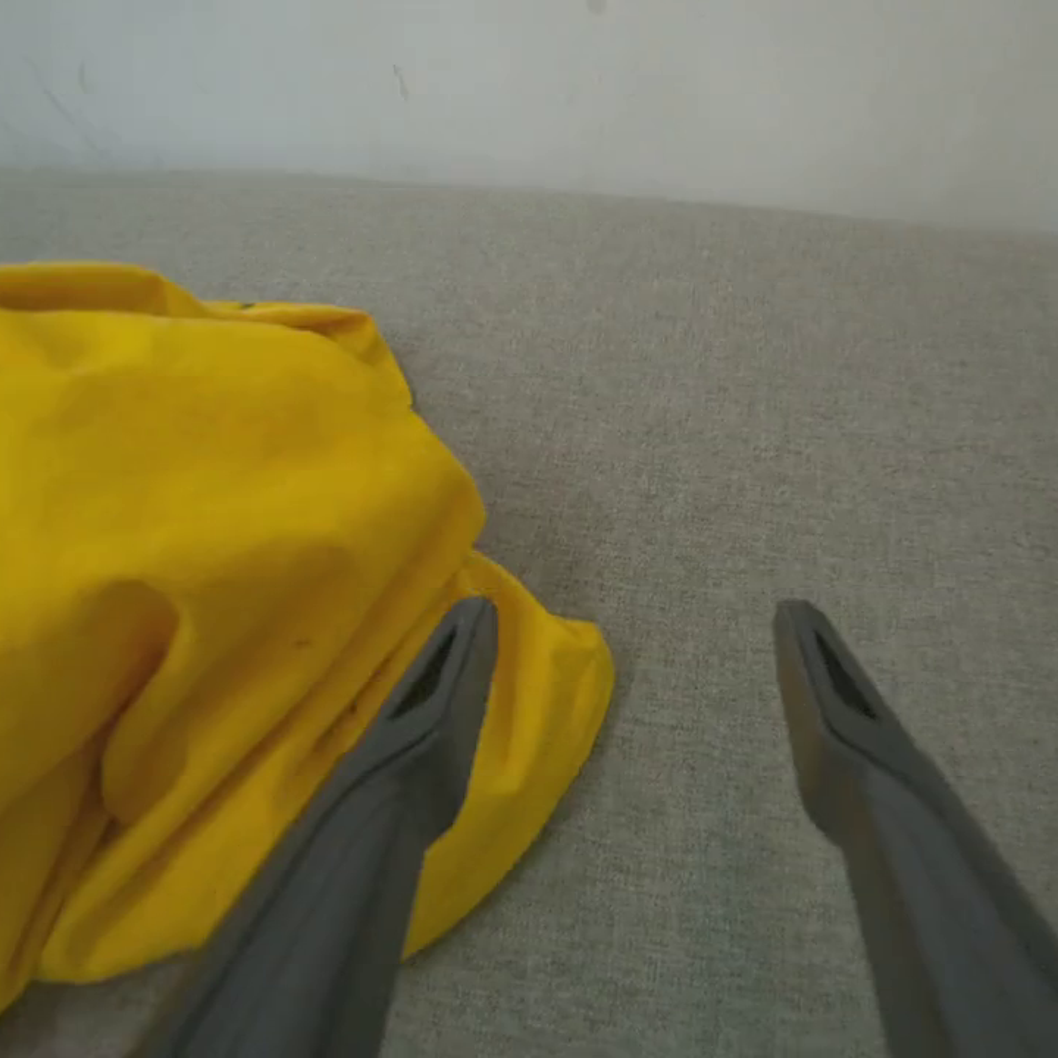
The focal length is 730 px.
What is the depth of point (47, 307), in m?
0.151
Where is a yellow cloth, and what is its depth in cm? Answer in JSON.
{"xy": [68, 457], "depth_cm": 11.8}
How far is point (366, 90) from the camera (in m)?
0.450
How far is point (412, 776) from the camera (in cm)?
7.9
